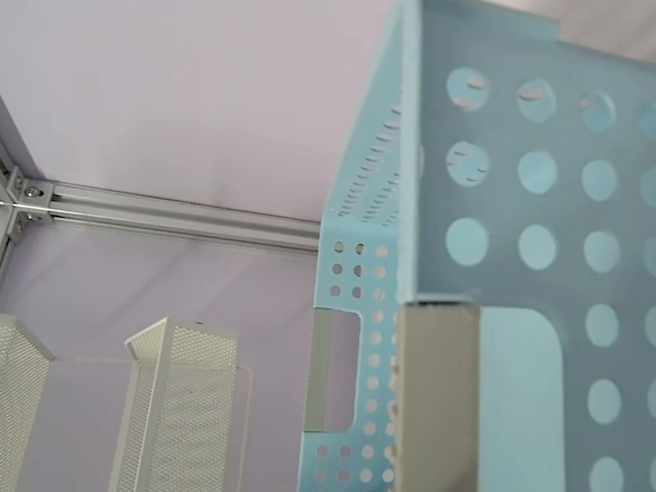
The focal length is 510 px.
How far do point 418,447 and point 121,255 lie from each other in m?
0.611

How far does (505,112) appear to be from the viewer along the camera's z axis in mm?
106

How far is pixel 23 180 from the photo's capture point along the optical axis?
0.635 m

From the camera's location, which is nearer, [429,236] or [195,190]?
[429,236]

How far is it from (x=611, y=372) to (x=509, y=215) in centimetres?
4.2

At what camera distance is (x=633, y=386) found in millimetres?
105

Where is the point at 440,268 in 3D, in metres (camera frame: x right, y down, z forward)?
(0.023, 0.004, 0.100)

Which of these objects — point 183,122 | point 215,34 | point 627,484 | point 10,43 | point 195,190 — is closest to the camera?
point 627,484

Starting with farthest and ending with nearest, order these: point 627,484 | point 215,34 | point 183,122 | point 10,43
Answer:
point 183,122, point 10,43, point 215,34, point 627,484

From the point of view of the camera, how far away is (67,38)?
0.477 metres

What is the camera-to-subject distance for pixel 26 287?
61.2 centimetres

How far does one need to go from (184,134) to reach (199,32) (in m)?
0.139

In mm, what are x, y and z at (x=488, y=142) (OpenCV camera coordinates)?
(35, -21, 104)

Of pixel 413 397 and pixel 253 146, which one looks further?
pixel 253 146

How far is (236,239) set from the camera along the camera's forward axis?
0.666 m

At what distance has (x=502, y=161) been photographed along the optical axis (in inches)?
4.12

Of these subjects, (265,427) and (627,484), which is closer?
(627,484)

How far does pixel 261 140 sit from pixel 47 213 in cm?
26.1

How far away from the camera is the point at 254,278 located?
646 millimetres

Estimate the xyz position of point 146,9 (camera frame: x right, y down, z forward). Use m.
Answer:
(-0.135, -0.172, 0.441)

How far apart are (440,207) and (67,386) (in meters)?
0.559

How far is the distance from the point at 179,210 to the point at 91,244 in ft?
0.321

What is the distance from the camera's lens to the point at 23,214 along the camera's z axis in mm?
638
